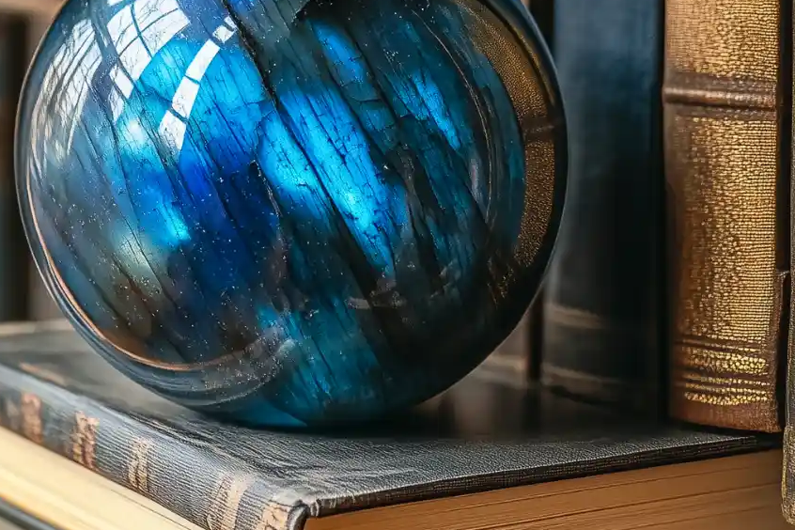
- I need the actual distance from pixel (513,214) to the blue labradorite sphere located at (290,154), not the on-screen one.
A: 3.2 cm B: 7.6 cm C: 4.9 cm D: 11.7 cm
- C
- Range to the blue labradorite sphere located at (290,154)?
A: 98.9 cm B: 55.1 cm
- B
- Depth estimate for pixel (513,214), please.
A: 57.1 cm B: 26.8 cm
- A
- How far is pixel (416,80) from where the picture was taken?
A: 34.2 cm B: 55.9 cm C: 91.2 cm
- B
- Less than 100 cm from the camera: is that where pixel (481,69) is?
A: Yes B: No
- A
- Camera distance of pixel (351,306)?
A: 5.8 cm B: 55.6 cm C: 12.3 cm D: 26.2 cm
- B
